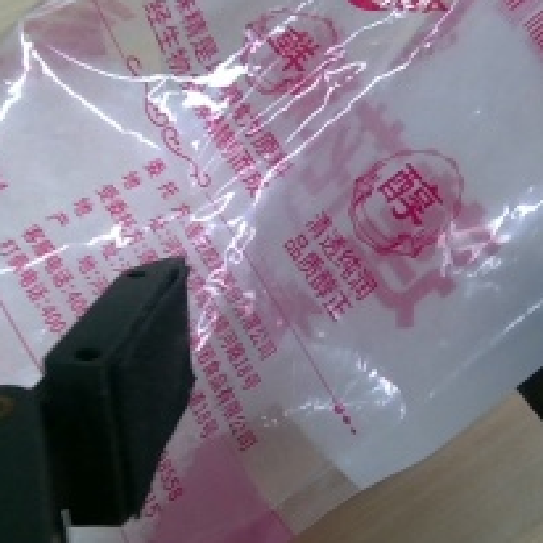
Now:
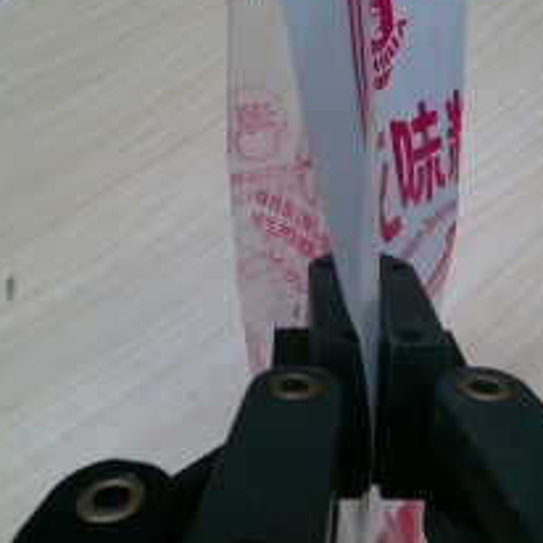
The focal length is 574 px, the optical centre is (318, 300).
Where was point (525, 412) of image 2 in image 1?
on the gripper
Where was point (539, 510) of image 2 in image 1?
on the gripper
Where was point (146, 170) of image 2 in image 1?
out of view
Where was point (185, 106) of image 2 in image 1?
out of view
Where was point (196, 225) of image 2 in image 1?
out of view
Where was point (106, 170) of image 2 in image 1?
out of view
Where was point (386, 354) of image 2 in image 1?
on the gripper
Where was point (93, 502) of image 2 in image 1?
on the gripper
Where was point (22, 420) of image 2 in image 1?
out of view
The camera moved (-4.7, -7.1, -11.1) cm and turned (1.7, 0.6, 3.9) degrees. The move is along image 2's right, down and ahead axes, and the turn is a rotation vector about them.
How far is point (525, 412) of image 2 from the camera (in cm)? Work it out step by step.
Same point in image 1: it moves with the camera, so can't triangulate
Depth by eye ≈ 7.0 cm
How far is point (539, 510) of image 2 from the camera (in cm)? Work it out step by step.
Same point in image 1: it moves with the camera, so can't triangulate
Depth by eye ≈ 5.4 cm
